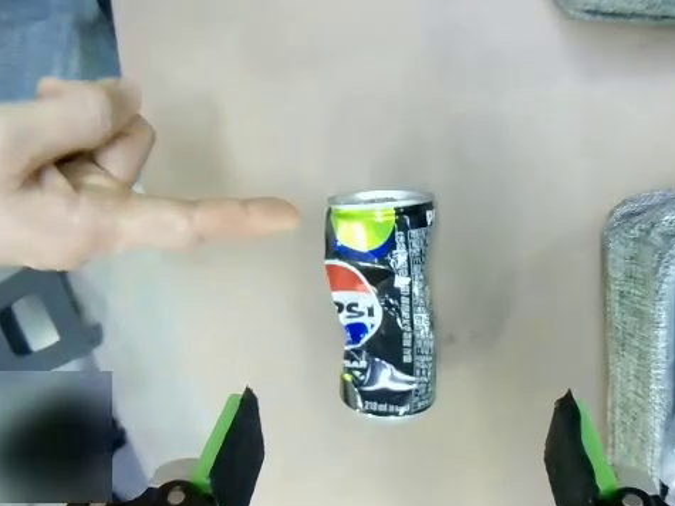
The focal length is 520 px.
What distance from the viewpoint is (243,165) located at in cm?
28.8

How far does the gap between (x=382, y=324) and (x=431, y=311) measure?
0.030 m

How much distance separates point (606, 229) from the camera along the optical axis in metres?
0.253

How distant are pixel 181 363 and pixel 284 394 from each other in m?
0.072

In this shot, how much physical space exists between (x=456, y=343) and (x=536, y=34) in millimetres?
181

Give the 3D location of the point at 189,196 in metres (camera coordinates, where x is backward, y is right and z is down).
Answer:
(-0.297, -0.088, -0.034)

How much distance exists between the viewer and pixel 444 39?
254 mm

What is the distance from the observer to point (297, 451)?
329mm

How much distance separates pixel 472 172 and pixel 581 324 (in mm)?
110

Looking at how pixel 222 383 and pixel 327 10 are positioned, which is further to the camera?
pixel 222 383

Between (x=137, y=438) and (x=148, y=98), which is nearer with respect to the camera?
(x=148, y=98)

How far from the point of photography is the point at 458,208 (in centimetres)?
27.5

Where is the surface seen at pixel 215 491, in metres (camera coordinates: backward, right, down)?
(-0.108, -0.029, 0.054)

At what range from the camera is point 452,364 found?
0.298 meters

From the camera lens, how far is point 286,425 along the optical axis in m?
0.325

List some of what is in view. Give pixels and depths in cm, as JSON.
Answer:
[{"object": "dark printed can", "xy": [382, 304], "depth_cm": 25.2}]

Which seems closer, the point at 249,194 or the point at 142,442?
the point at 249,194

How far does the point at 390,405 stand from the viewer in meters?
0.266
